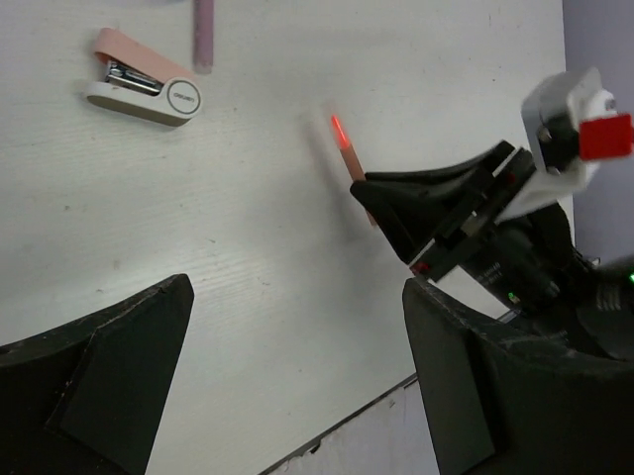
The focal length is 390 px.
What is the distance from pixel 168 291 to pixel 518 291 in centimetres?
21.6

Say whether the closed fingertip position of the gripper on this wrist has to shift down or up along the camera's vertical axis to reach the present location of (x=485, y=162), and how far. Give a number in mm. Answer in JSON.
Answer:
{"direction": "up", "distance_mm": 65}

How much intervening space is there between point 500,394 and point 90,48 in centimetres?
27.6

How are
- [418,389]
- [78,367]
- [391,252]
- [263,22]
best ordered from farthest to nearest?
1. [418,389]
2. [391,252]
3. [263,22]
4. [78,367]

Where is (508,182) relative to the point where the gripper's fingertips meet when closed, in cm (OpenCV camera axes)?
(12.1, -5.1, 7.6)

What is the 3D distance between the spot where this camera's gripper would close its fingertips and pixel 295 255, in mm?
179

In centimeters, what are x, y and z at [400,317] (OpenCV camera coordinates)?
(9.5, 7.9, 40.5)

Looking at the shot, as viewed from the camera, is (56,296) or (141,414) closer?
(141,414)

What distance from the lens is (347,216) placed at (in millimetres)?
356

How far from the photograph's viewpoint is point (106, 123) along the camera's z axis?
24.2 cm

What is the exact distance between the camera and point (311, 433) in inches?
13.81

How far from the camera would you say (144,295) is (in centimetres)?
11.9

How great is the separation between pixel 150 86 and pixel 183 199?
2.98 inches

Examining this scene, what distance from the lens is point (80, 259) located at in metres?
0.240

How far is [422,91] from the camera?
15.73 inches

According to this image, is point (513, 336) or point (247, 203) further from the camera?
point (247, 203)

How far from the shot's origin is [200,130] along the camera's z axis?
0.904 feet

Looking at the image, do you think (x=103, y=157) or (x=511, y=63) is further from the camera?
(x=511, y=63)

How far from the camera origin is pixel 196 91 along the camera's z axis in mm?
246

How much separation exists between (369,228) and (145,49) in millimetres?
233

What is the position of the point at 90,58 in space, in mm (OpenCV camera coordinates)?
(-134, -111, 235)

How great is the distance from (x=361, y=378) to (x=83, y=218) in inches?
11.03

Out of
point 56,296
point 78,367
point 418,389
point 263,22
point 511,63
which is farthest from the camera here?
point 511,63

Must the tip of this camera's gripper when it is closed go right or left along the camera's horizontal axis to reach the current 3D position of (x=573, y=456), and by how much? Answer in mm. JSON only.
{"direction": "right", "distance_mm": 45}

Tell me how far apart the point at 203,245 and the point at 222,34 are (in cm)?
15.4

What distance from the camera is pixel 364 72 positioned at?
0.355m

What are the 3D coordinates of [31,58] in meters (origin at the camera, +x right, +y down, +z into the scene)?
(-0.158, -0.104, 0.219)
